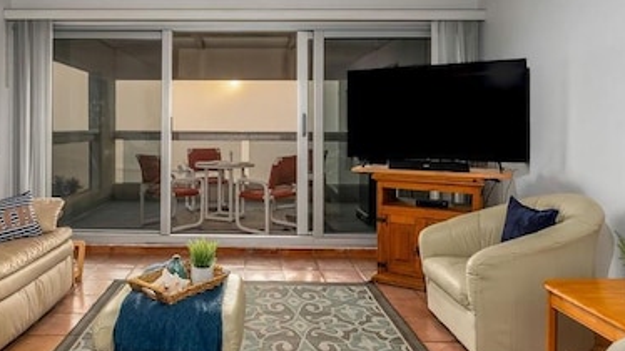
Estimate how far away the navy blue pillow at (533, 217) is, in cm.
270.5
